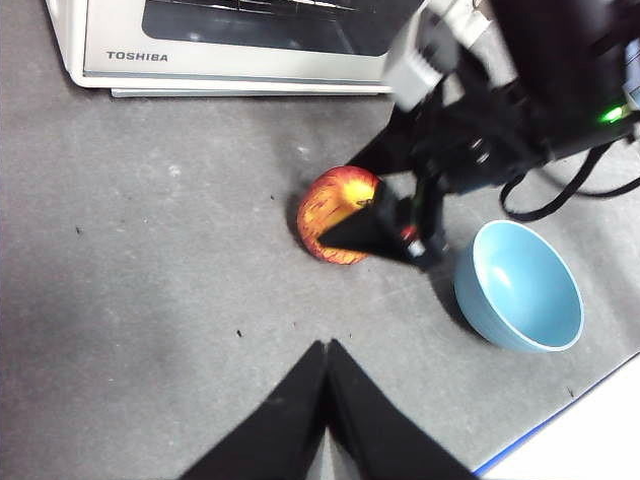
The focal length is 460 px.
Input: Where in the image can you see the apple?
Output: (337, 212)
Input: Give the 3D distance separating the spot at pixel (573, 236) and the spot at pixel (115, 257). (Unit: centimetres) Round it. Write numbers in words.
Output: fifty-three centimetres
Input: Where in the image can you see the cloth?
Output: no cloth visible
